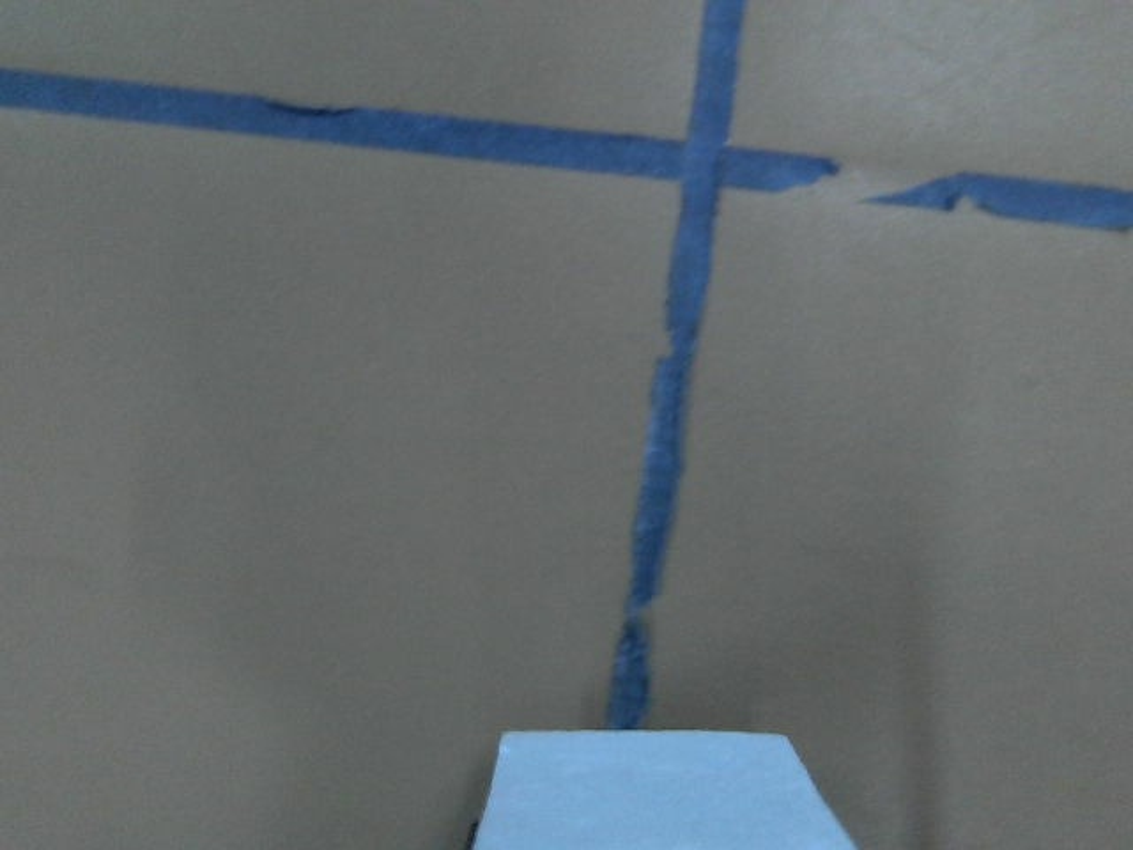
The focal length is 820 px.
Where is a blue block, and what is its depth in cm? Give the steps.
Position in the image: (569, 788)
Edge pixels: (491, 790), (815, 790)
Size in the image = 815 - 491 = 324 px
True size ≈ 5.8 cm
Distance = focal length · true size / size in the image = 820 · 5.8 / 324 = 14.7 cm
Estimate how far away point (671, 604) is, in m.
0.191
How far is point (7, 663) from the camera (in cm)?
19.6
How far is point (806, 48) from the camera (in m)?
0.200
